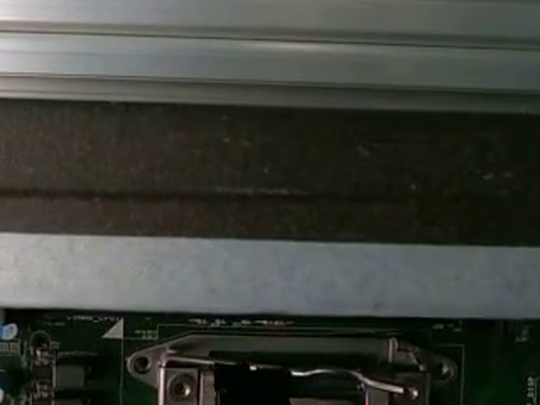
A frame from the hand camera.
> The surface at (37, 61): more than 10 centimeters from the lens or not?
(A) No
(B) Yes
(B) Yes
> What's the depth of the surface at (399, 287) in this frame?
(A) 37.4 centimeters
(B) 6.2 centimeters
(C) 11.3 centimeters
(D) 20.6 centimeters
(B) 6.2 centimeters
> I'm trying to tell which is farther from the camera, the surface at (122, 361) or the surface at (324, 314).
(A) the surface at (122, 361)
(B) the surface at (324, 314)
(A) the surface at (122, 361)
